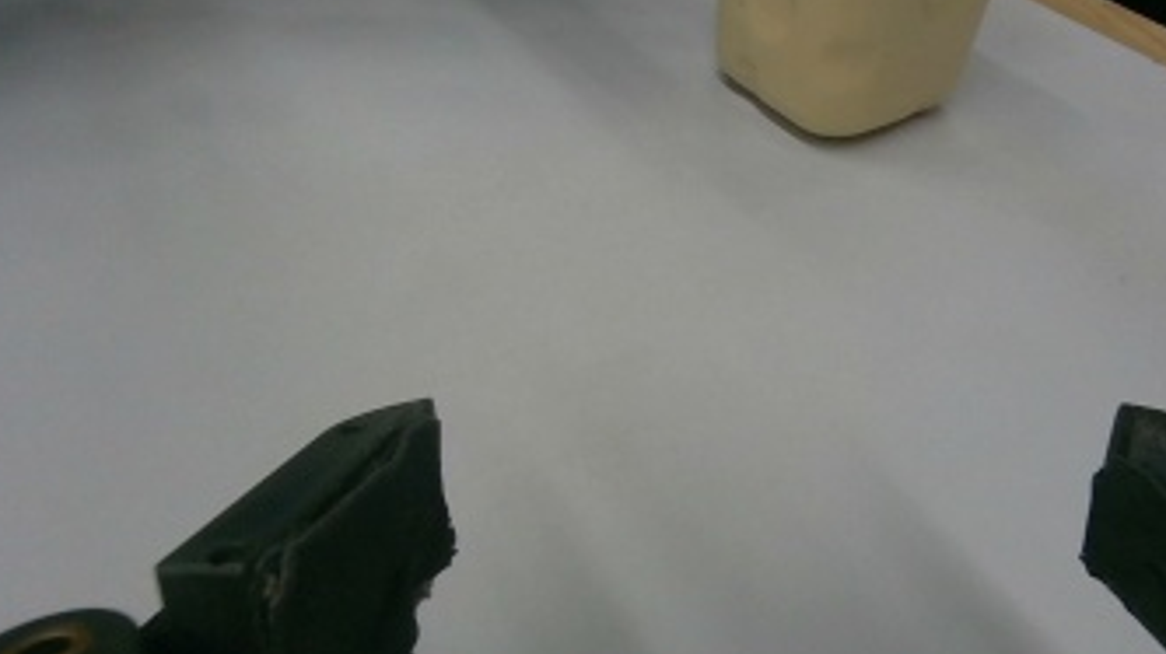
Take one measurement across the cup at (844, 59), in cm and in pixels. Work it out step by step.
True size ≈ 9.8 cm
Edges: (719, 59), (968, 59)
Size in the image = 968 - 719 = 249 px
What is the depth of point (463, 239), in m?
0.246
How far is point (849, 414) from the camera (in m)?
0.211
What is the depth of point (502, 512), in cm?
18.3
